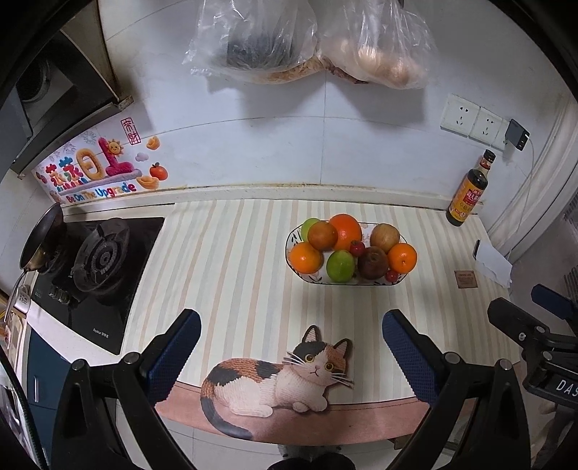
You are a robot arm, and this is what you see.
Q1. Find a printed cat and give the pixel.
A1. 277,382

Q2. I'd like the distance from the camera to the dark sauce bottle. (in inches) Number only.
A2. 16.6

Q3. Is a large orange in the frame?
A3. Yep

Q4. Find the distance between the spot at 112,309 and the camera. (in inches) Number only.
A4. 16.2

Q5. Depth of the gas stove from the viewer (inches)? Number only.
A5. 19.2

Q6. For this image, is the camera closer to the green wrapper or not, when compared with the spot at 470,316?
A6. Not visible

